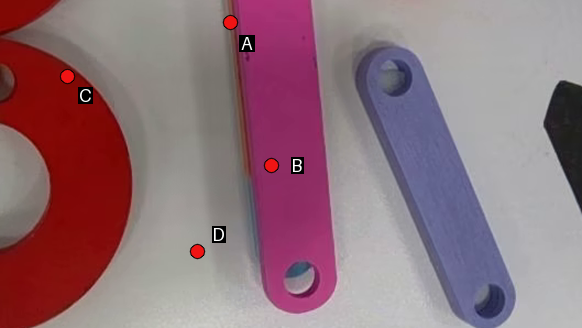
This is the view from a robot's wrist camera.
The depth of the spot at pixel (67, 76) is 16.7 cm.
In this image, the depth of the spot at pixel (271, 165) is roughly 18.6 cm.
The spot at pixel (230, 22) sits 18.7 cm from the camera.
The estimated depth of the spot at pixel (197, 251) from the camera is 19.0 cm.
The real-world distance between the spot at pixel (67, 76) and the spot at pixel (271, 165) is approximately 5.7 cm.
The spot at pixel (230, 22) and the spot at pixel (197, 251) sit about 6.2 cm from each other.
